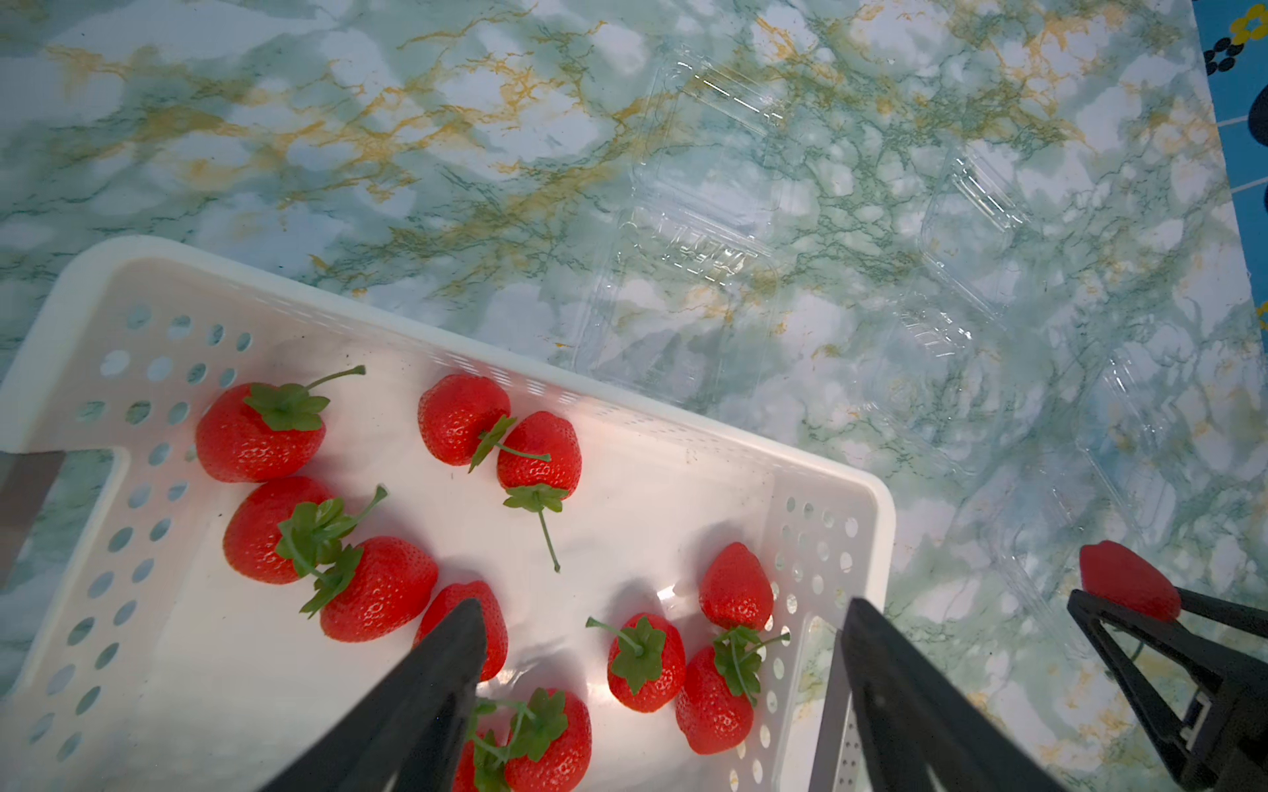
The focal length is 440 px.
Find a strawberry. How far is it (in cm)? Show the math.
Location: (261, 430)
Endpoints: (277, 386), (291, 474)
Apparent span = sqrt((291 - 277)^2 + (474 - 386)^2) = 89 px
Physical span: about 3.5 cm
Distance = focal length * physical span / apparent span = 440 * 3.5 / 89 = 17.3 cm
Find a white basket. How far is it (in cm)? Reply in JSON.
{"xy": [226, 683], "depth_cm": 19.5}
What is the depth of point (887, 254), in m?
0.312
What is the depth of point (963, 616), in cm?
30.3
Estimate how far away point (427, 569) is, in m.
0.206
